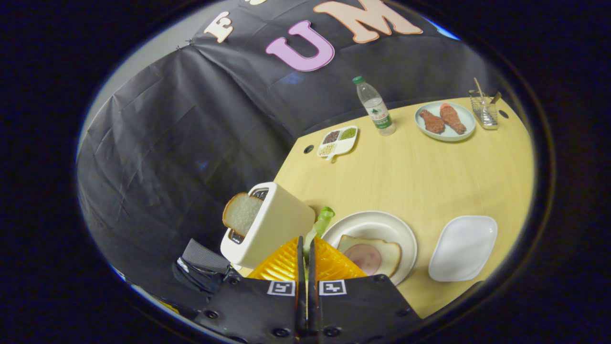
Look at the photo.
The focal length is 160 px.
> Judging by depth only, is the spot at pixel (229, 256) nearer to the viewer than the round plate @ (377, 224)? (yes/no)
Yes
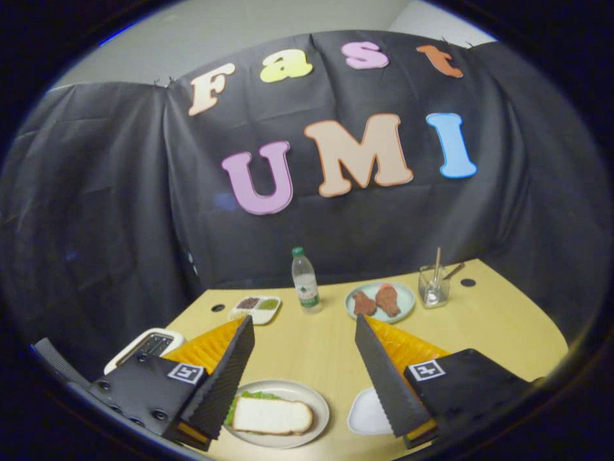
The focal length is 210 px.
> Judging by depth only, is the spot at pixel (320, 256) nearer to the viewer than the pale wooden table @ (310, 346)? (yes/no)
No
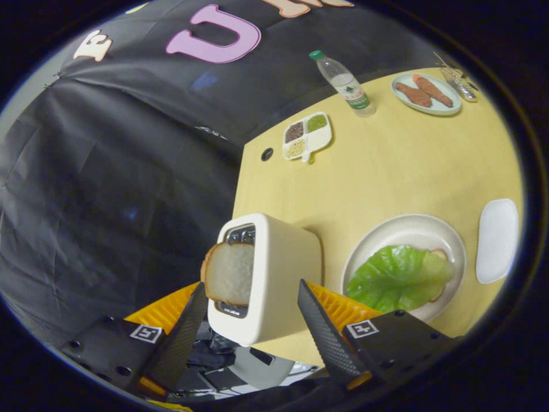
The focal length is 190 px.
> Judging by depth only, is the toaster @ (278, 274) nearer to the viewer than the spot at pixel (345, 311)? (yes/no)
No
